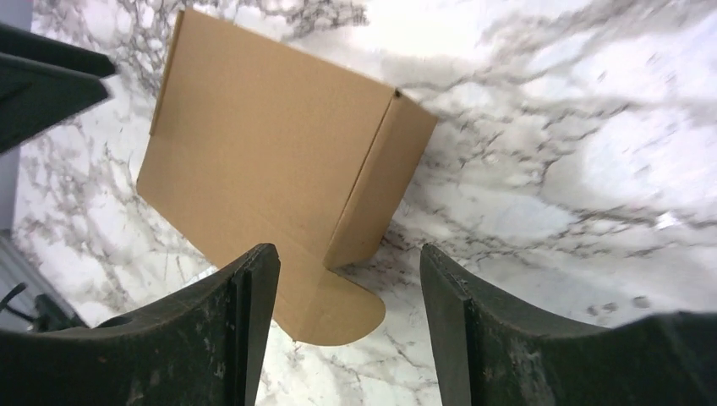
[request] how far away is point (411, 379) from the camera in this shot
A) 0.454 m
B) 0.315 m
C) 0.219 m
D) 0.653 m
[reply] C
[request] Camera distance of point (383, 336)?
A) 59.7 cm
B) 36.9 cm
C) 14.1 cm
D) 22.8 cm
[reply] D
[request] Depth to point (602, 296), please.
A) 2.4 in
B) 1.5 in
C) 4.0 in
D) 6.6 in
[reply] D
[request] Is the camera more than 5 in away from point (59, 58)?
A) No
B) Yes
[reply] B
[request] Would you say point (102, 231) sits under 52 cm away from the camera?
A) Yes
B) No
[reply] A
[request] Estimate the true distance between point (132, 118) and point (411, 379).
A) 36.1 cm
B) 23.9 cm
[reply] A
